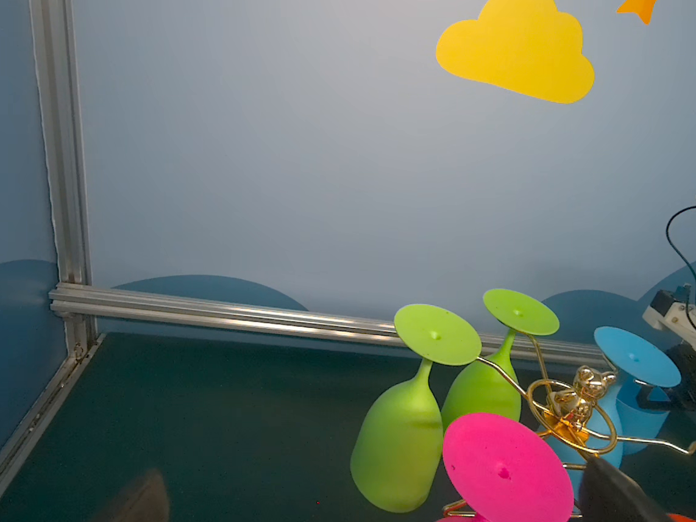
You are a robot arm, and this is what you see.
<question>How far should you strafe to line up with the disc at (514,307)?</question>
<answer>Something like 149 millimetres right.</answer>
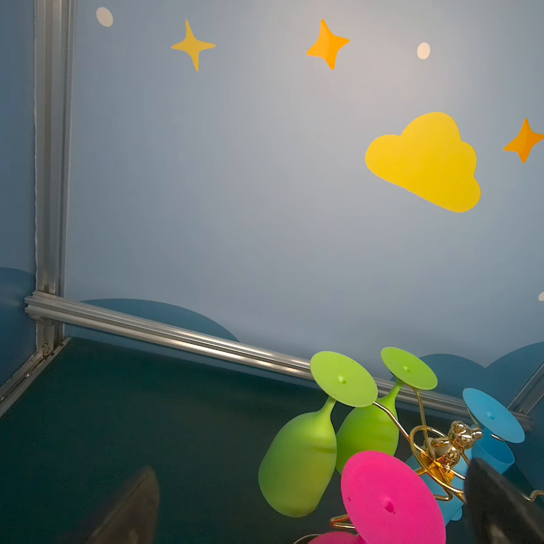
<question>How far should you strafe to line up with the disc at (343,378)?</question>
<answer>Something like 39 millimetres right.</answer>
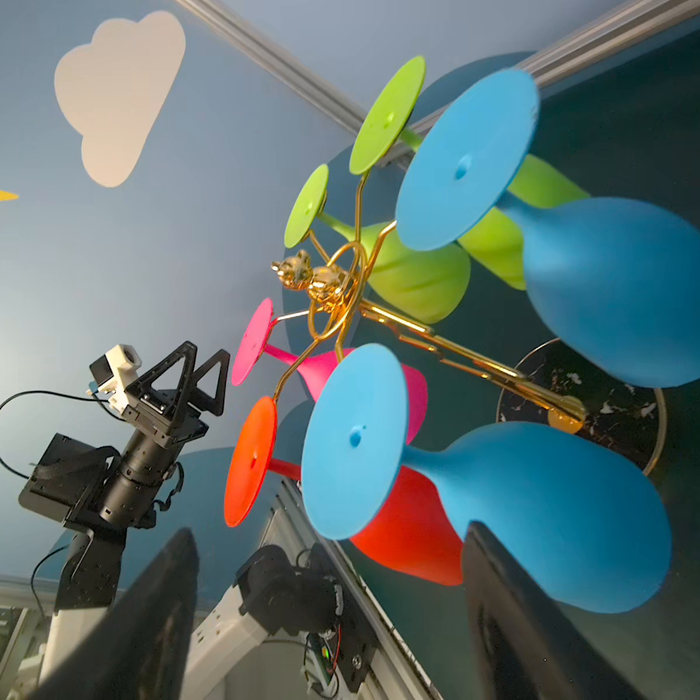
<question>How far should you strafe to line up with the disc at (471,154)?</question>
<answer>Something like 66 millimetres right.</answer>
